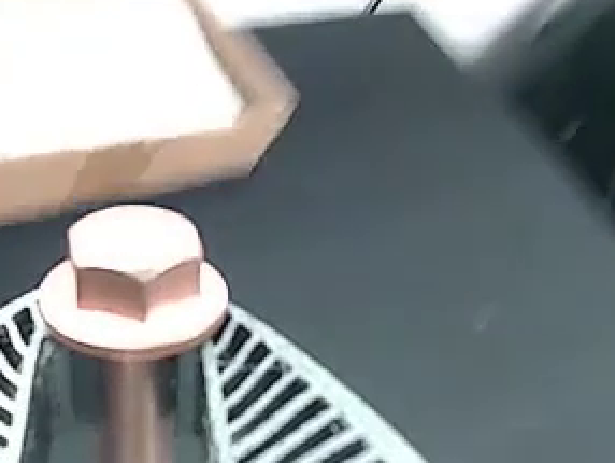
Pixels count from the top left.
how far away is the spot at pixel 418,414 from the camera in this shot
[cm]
Depth: 56 centimeters.
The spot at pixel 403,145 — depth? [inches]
Roughly 29 inches.
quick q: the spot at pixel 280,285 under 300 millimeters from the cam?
no
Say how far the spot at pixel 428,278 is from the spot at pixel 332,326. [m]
Around 0.10 meters.
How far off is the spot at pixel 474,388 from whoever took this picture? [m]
About 0.60 meters from the camera.
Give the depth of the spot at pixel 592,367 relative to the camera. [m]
About 0.67 meters from the camera.
